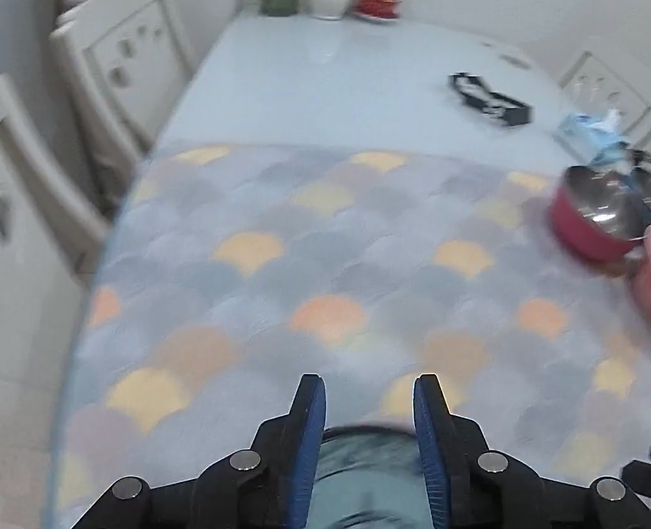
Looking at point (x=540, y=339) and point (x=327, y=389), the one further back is point (x=540, y=339).
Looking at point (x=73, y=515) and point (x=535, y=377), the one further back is point (x=535, y=377).
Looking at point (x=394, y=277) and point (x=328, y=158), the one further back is point (x=328, y=158).
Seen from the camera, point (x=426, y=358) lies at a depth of 0.276 metres.
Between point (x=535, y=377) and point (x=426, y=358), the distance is 0.095 metres.
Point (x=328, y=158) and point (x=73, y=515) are 0.393 metres apart.
